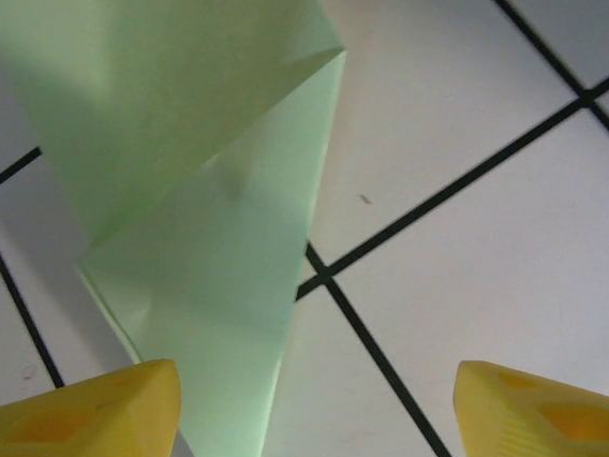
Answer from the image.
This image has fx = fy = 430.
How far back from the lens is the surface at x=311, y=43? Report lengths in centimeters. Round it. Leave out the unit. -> 15
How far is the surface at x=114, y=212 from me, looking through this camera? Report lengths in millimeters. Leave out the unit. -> 154
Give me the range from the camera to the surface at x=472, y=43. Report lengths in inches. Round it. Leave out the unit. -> 5
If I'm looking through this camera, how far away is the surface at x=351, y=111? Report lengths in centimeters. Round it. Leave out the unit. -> 14
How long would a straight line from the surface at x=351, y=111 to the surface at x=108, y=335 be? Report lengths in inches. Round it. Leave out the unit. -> 5
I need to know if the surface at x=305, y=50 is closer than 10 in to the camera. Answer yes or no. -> Yes
